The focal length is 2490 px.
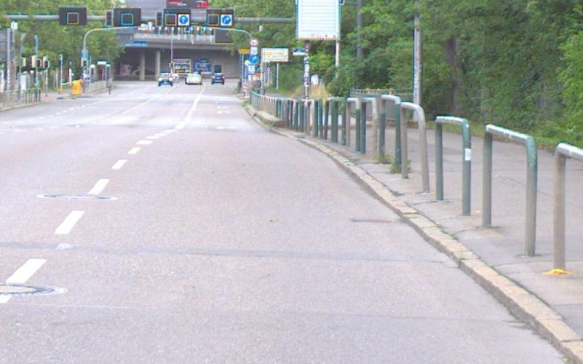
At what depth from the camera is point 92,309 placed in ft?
48.4

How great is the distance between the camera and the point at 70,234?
67.9 feet

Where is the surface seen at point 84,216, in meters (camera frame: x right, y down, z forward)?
(-1.89, 0.31, 22.85)

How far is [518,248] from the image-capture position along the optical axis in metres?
19.5

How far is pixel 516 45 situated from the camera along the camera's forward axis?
207 feet

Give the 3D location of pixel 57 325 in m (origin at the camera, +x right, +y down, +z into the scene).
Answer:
(-1.30, 0.79, 13.86)

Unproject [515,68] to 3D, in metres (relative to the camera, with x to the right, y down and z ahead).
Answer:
(5.88, -2.95, 65.55)

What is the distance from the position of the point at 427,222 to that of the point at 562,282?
6.84m

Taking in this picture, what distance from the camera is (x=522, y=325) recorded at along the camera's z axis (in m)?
14.8

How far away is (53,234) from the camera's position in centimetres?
2056

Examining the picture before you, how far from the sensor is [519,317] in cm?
1526

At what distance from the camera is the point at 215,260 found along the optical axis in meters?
18.6

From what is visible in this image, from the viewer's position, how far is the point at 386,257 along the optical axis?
63.5ft
